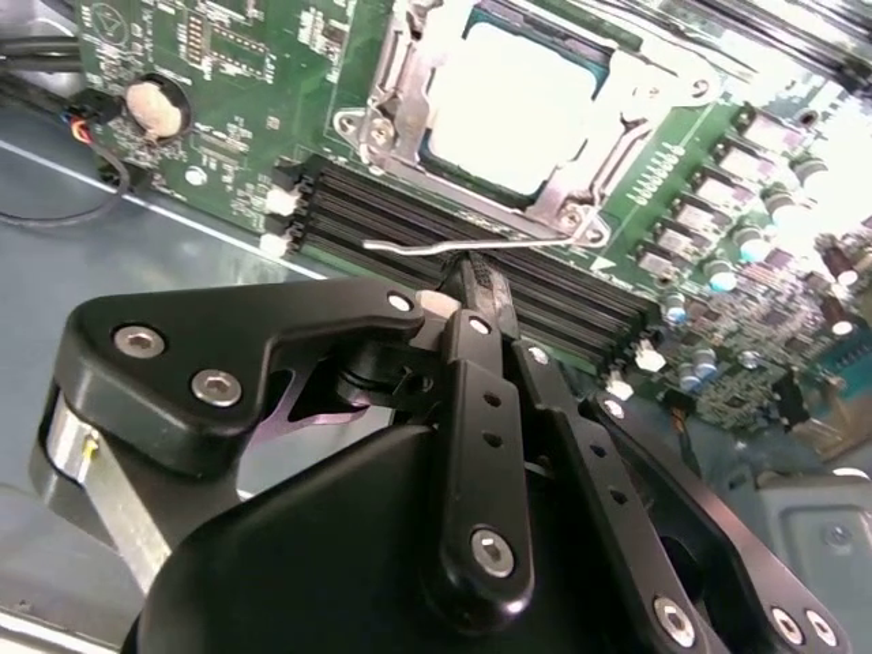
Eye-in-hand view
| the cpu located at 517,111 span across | 4.8 centimetres |
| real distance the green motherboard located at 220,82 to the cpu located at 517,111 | 10.3 centimetres |
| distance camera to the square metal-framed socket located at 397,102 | 17.0 centimetres |
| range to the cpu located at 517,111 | 16.2 centimetres |
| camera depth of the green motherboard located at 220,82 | 18.5 centimetres |
